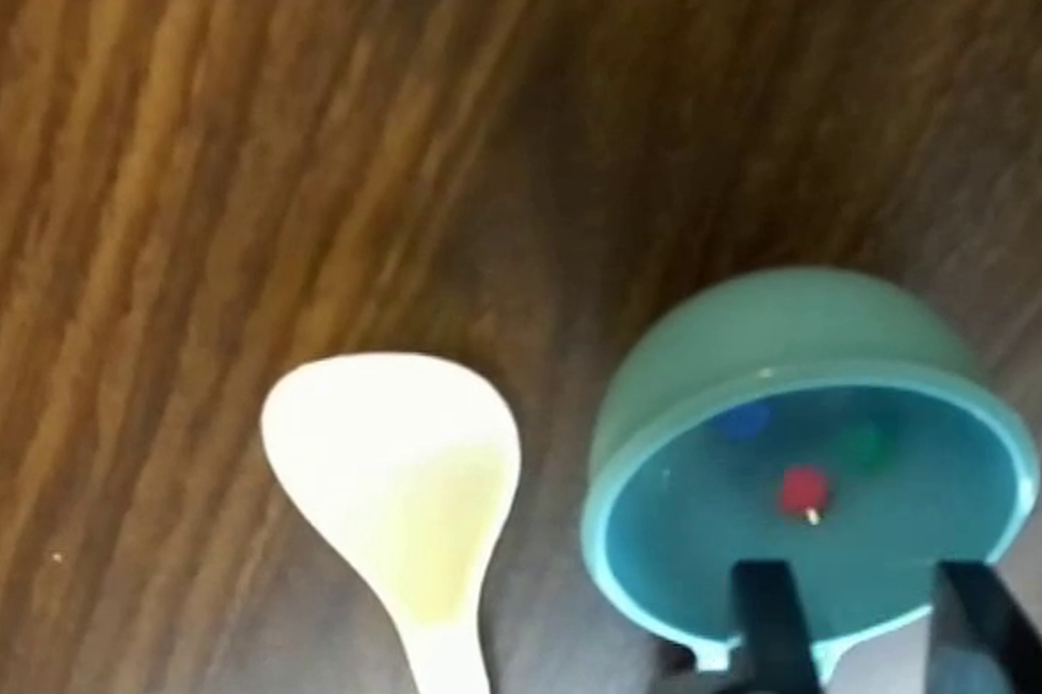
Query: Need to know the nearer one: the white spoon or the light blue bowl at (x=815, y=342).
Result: The light blue bowl
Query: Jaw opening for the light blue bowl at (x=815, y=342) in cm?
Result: 6.0 centimeters
